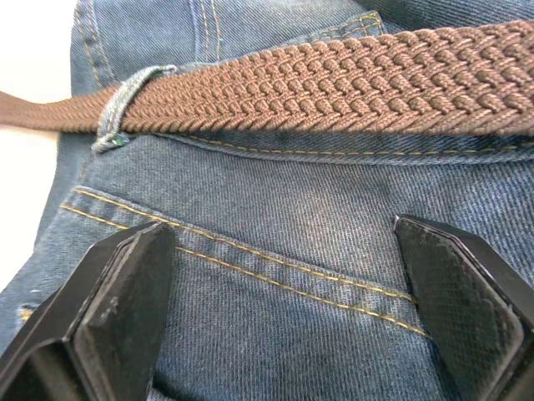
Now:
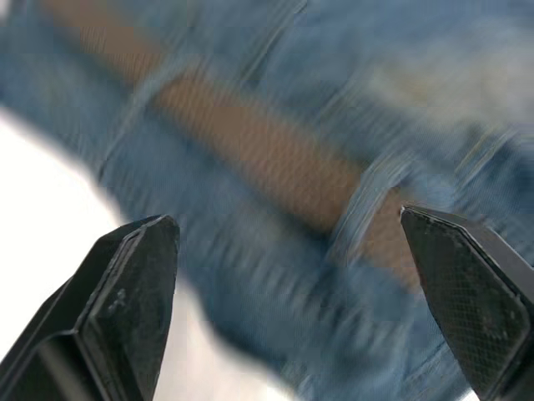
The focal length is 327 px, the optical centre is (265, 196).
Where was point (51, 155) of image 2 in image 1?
hidden
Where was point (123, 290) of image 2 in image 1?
on the gripper
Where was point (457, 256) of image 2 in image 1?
on the gripper
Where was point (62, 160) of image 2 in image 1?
hidden
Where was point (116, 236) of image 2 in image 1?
on the gripper
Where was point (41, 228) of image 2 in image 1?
out of view
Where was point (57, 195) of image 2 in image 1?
hidden
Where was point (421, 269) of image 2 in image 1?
on the gripper
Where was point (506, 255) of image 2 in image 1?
on the gripper
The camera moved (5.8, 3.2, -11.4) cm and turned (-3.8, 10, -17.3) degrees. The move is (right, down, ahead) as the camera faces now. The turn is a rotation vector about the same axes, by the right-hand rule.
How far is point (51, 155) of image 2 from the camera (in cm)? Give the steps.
Same point in image 1: hidden, so can't triangulate
Estimated depth ≈ 22.6 cm
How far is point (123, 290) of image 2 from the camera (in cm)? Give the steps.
Same point in image 1: it moves with the camera, so can't triangulate
Estimated depth ≈ 6.4 cm
